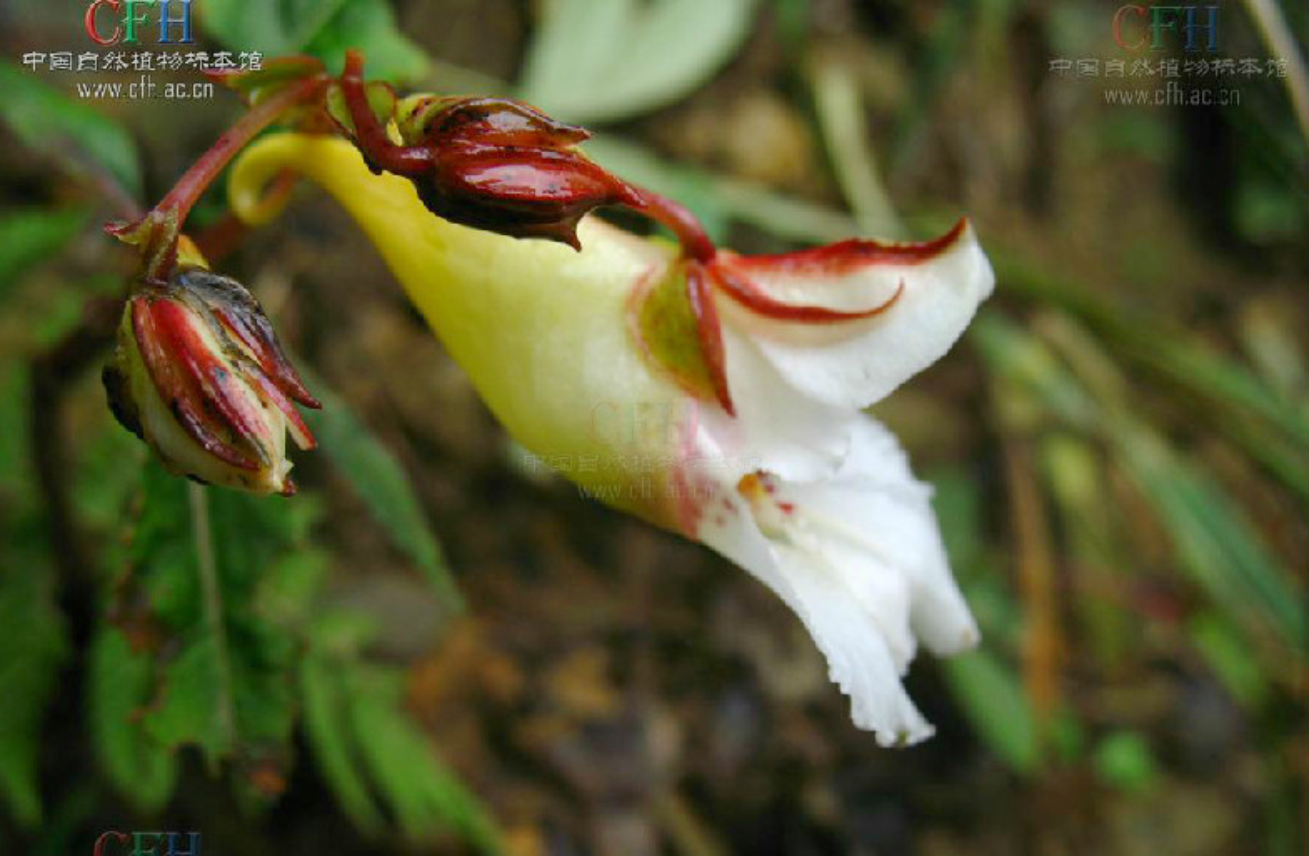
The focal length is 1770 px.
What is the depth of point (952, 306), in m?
0.089
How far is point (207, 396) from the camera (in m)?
0.077
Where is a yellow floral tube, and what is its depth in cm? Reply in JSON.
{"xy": [704, 394], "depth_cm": 8.8}
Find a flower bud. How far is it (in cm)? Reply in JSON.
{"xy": [482, 159], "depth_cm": 8.0}
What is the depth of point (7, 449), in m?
0.126
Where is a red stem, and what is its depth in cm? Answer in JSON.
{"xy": [234, 146], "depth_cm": 8.4}
